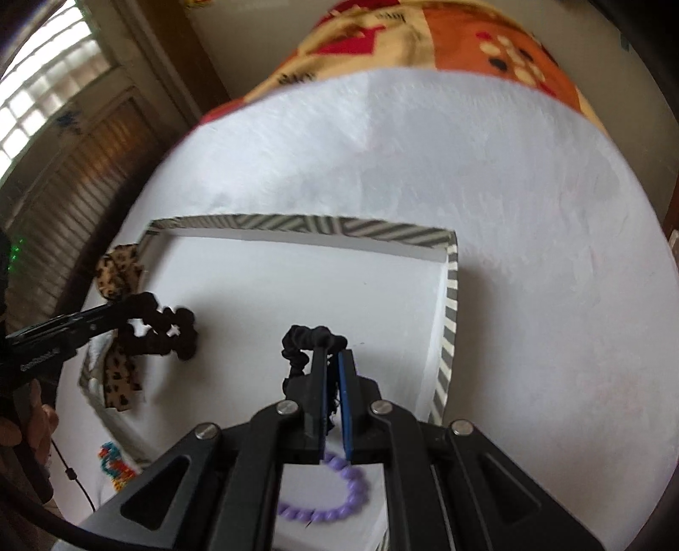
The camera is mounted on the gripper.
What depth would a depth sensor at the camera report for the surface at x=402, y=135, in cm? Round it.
Around 20 centimeters
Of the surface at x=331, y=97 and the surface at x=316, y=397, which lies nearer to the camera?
The surface at x=316, y=397
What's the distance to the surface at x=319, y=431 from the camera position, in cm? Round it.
Around 7 centimeters
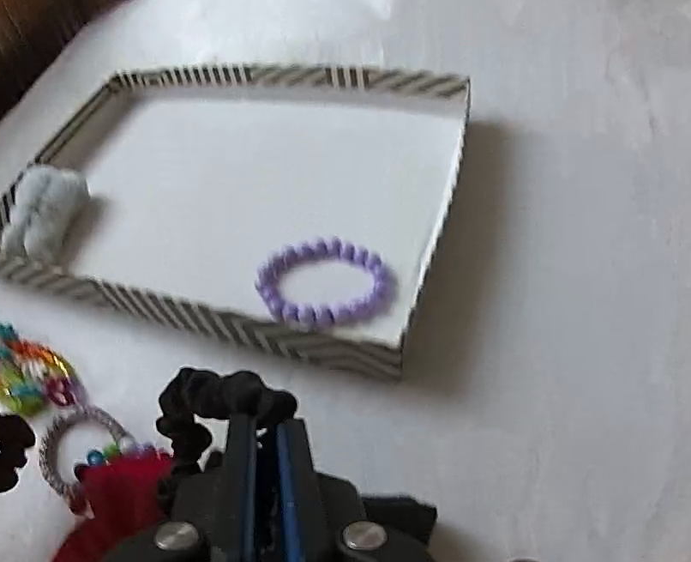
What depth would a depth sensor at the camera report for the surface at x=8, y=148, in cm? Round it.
Around 46 centimeters
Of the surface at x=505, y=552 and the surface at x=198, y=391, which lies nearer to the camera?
The surface at x=198, y=391
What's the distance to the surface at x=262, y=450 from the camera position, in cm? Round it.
Around 12 centimeters
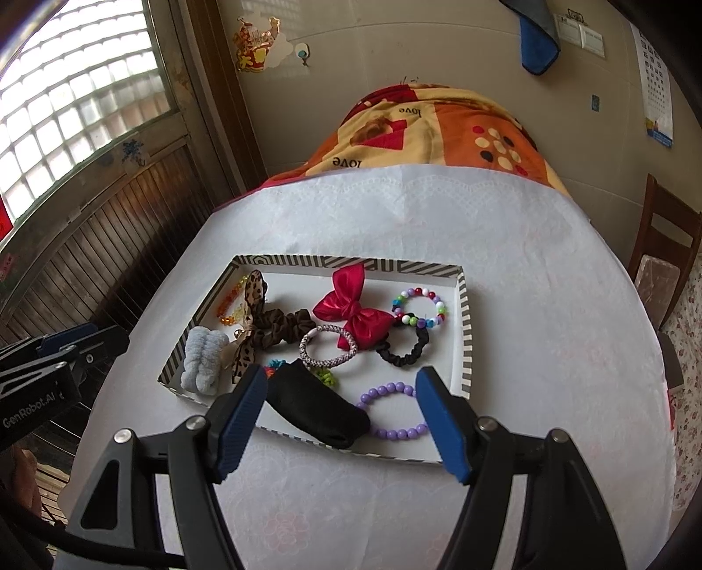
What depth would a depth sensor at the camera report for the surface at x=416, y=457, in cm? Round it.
Around 20 centimeters
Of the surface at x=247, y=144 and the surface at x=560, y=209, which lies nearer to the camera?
The surface at x=560, y=209
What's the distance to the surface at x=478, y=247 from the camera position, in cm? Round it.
Around 35 centimeters
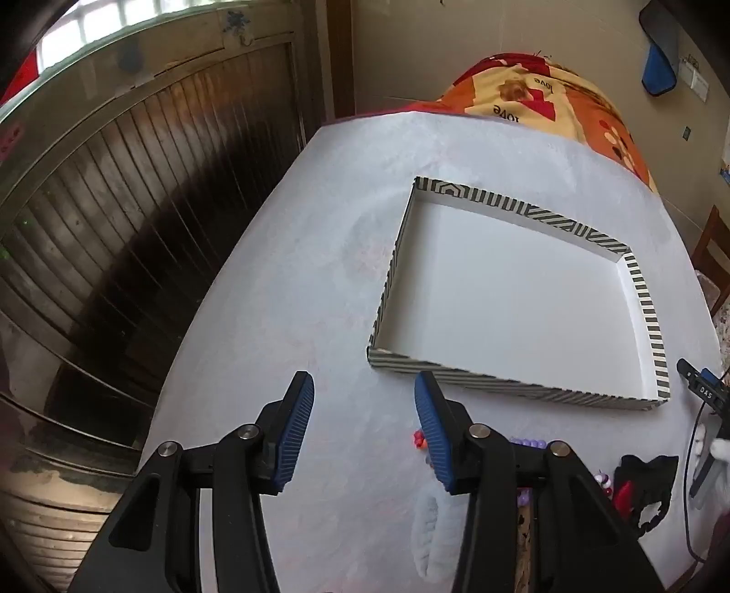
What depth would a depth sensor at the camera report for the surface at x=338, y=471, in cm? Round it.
Around 17 centimeters
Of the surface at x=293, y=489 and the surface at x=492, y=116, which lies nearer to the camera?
The surface at x=293, y=489
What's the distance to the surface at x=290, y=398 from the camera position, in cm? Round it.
Around 9 centimeters
